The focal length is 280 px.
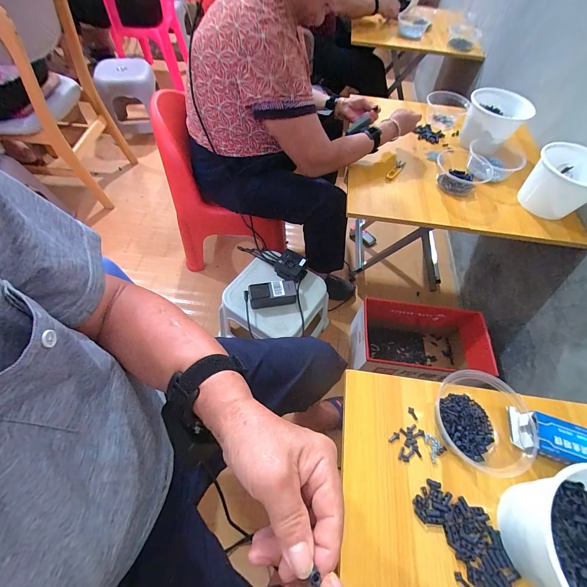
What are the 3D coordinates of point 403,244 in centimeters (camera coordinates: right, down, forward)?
(40.1, -17.9, 103.5)

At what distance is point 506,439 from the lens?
43.5 centimetres

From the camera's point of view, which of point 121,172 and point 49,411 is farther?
point 121,172

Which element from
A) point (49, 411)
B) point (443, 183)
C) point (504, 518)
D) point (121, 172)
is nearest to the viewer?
point (49, 411)

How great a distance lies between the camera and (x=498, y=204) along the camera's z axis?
0.763 metres

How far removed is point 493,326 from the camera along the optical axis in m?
0.986

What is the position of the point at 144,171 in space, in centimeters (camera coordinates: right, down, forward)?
(-82.5, -67.7, 157.6)

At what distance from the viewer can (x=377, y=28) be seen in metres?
1.398

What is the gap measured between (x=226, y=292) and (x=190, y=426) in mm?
592

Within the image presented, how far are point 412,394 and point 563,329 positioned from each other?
1.863ft

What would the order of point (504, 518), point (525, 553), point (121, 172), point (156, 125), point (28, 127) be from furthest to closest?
point (121, 172) > point (28, 127) > point (156, 125) > point (504, 518) > point (525, 553)

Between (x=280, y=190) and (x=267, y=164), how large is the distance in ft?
0.265

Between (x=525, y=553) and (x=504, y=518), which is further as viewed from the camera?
(x=504, y=518)

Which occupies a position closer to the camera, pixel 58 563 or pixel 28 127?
pixel 58 563

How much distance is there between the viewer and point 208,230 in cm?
102.5

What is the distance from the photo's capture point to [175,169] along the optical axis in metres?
0.935

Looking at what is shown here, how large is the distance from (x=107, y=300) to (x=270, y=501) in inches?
9.69

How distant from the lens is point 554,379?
2.425 ft

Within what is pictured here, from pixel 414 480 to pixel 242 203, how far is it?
2.791ft

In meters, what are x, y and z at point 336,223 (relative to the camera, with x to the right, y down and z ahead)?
(0.136, -0.218, 0.889)

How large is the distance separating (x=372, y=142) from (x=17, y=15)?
1.180 meters

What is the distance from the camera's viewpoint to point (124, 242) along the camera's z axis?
1.375m

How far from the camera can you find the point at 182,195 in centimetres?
95.5
